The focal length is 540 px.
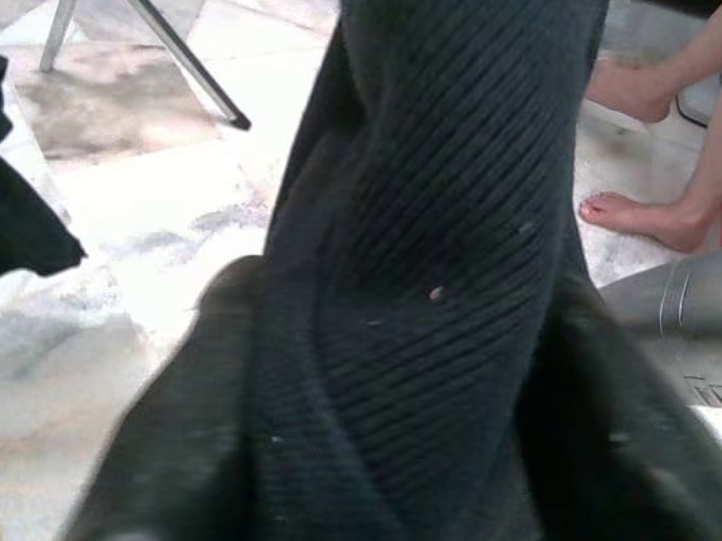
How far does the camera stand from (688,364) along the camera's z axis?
332 mm

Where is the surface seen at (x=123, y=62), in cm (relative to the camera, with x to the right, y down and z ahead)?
(-46.1, -40.3, 102.5)

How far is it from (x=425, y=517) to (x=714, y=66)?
3.564 ft

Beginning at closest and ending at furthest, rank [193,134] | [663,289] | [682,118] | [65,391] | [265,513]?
[265,513] < [663,289] < [65,391] < [193,134] < [682,118]

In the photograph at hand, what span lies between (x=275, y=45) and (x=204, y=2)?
0.190 meters

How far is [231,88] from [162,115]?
0.148 meters

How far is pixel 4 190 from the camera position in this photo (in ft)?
1.701

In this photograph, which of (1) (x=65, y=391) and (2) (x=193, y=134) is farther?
(2) (x=193, y=134)

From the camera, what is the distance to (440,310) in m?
0.056

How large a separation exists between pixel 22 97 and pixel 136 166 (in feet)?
0.833

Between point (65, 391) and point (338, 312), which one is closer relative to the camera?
point (338, 312)

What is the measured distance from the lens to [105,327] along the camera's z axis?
79.7 centimetres

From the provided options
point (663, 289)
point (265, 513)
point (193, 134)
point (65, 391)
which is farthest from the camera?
point (193, 134)

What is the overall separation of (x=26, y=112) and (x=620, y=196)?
1101 millimetres

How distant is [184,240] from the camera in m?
0.886

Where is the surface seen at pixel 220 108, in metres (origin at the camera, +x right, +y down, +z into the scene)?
(-0.260, -0.299, 0.986)

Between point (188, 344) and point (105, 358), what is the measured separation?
0.807 m

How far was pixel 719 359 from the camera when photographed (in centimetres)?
31.3

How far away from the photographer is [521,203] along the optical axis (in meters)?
0.055

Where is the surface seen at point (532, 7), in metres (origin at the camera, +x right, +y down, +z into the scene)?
(0.017, -0.026, 0.053)

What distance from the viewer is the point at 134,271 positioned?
844mm

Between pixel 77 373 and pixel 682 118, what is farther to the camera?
pixel 682 118

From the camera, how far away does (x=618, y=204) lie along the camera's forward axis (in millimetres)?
1003
